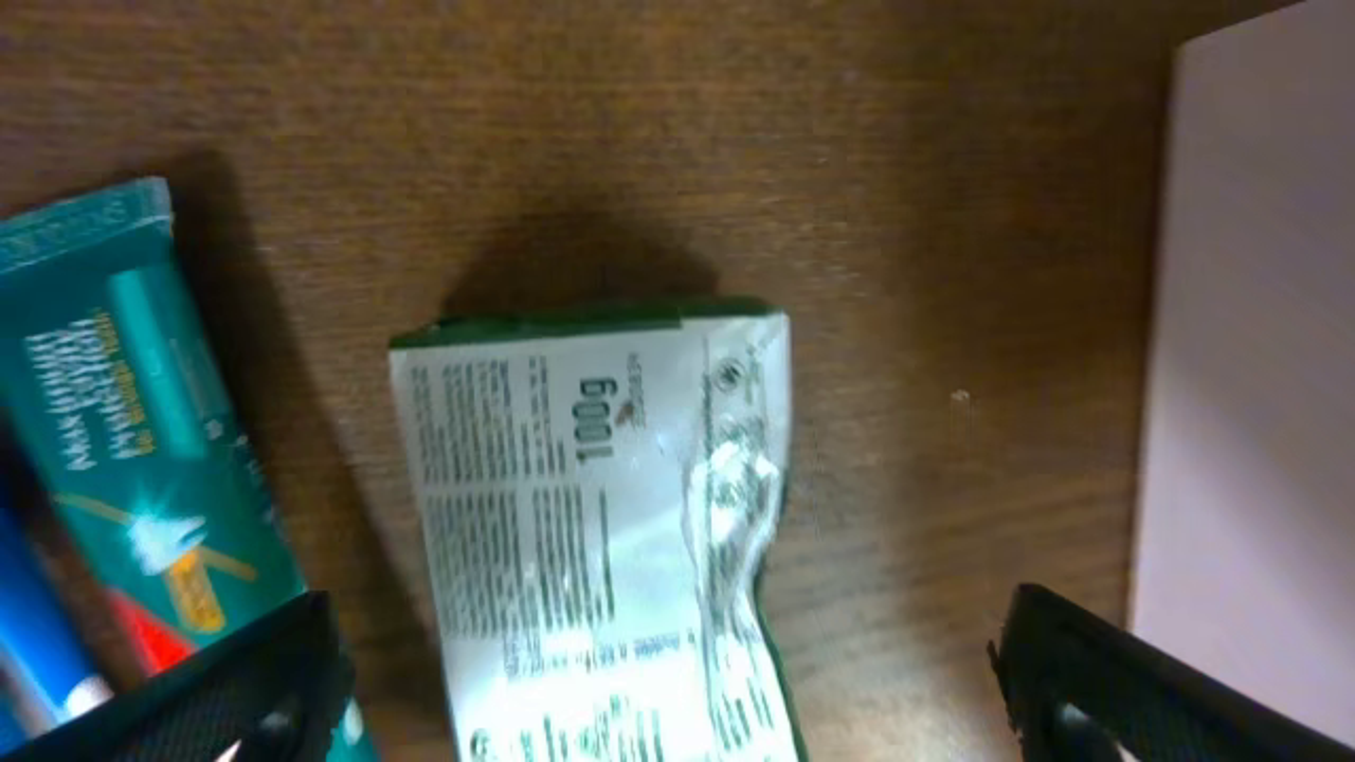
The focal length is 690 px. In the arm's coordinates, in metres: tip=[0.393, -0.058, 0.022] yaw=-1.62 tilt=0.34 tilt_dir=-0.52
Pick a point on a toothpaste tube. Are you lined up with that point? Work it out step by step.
Toothpaste tube: pixel (134, 441)
Going straight down, the gripper lands at: (670, 614)
Offset right in the picture ≈ -0.074 m
Offset up in the picture ≈ 0.023 m
Picture right, in the arm's axes = (cos(yaw), sin(yaw)) = (cos(-1.62), sin(-1.62)) = (-0.049, -0.999)
Picture up, in the arm's axes = (-sin(yaw), cos(yaw)) = (0.999, -0.049)
Move = offset right · picture right + offset up · picture up = -0.074 · (-0.049, -0.999) + 0.023 · (0.999, -0.049) = (0.027, 0.073) m
Goal = tip + move = (0.393, -0.058) + (0.027, 0.073) = (0.420, 0.015) m
Distance to move = √(0.027² + 0.073²) = 0.078 m
Lined up (within 0.02 m)? 0.078 ≥ 0.02, so no
